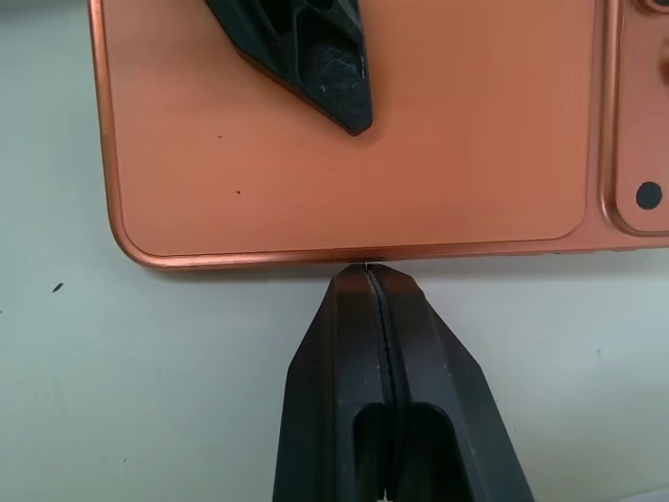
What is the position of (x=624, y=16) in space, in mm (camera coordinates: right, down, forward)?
(67, -53, 93)

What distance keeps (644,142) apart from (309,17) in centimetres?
8.1

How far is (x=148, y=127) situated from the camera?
93 mm

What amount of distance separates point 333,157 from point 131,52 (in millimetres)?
47

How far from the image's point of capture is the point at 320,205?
92mm

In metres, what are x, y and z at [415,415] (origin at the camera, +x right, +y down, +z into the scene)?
(0.012, 0.023, 0.057)

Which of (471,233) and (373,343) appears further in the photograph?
(471,233)

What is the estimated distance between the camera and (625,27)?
93mm

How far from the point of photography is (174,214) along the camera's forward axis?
0.088 m

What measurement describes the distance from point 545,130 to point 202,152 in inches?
3.02

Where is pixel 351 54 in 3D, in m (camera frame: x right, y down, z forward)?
(0.005, -0.040, 0.084)

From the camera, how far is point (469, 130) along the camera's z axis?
3.54 inches

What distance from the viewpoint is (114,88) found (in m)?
0.091

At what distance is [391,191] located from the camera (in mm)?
91

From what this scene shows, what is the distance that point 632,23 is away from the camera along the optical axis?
9.3 cm

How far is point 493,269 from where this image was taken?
0.106 meters

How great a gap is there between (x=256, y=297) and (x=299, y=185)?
0.029m

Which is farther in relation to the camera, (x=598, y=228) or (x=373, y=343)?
(x=598, y=228)

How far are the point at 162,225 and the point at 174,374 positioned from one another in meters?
0.037

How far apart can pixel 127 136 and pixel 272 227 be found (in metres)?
0.039
